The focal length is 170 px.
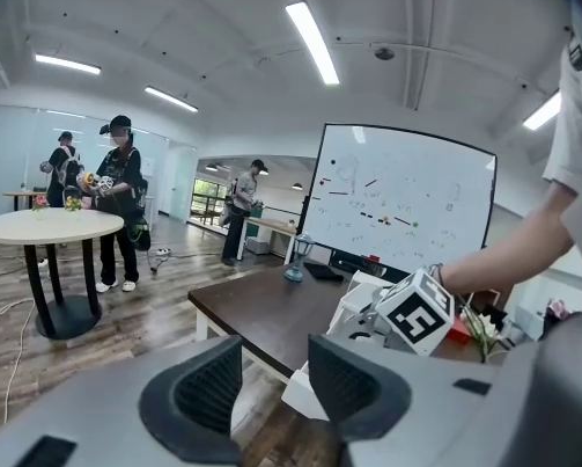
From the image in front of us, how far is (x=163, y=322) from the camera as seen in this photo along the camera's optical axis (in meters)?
1.035

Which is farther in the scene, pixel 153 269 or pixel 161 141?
pixel 161 141

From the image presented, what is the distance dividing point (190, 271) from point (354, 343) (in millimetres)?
2355

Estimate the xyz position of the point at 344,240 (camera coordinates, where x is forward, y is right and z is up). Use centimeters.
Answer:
(115.2, 35.6, -4.4)

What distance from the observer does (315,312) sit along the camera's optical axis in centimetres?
47.0

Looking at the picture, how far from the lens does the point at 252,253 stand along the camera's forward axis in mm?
3499

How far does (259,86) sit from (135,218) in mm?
3755

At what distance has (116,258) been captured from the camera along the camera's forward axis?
156.6 cm

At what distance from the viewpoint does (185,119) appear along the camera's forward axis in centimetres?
383.6

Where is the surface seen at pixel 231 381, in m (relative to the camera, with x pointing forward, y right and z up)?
(0.071, -0.030, -0.079)

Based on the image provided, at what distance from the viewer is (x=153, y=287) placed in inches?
54.60

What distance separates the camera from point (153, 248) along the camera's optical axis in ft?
7.474

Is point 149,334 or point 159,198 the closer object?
point 149,334

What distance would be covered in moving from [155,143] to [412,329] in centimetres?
526.5

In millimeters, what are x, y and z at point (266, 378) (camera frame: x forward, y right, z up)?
(859, -131, -884)

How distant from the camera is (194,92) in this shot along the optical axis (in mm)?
3340

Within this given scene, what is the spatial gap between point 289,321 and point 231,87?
4.772m

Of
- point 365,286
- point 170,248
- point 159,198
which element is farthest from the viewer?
point 159,198

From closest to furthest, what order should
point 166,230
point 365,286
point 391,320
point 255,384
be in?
1. point 391,320
2. point 365,286
3. point 255,384
4. point 166,230

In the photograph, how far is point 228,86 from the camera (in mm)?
3219

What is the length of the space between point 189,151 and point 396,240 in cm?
559.7

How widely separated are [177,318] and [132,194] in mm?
1118
